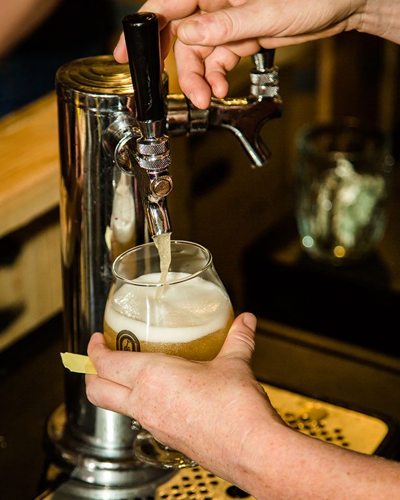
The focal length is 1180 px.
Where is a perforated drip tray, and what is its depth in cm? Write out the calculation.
Position in the image: (294, 416)
Edge pixels: (39, 497), (385, 422)
Span in the image = sqrt((385 - 39)^2 + (497 - 422)^2) = 354 px
True span ≈ 31.0 cm
Distance from the camera = focal length * true span / span in the image = 1180 * 31.0 / 354 = 103.3 cm
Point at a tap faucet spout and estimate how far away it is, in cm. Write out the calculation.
Position in the image: (148, 122)
Edge pixels: (140, 12), (156, 235)
Span in the image = sqrt((156 - 140)^2 + (235 - 12)^2) = 224 px
True span ≈ 16.0 cm
Distance from the camera = focal length * true span / span in the image = 1180 * 16.0 / 224 = 84.3 cm
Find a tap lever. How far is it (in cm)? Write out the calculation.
Position in the image: (144, 64)
Edge pixels: (139, 12), (152, 122)
Span in the image = sqrt((152 - 139)^2 + (122 - 12)^2) = 111 px
True span ≈ 7.7 cm
Distance from the camera = focal length * true span / span in the image = 1180 * 7.7 / 111 = 81.9 cm
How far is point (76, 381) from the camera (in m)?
0.983
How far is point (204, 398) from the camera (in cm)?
83.1
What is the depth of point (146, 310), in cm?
86.4
